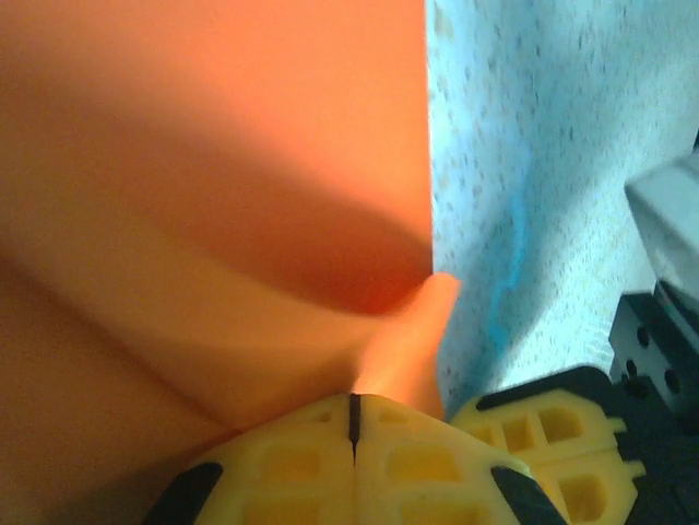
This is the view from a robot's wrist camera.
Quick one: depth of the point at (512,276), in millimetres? 152 mm
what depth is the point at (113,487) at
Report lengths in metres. 0.059 m
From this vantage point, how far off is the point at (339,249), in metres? 0.078 m
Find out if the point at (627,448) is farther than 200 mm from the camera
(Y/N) N
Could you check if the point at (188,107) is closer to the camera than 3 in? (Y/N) Y
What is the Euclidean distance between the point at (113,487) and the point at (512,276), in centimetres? 13.3 cm
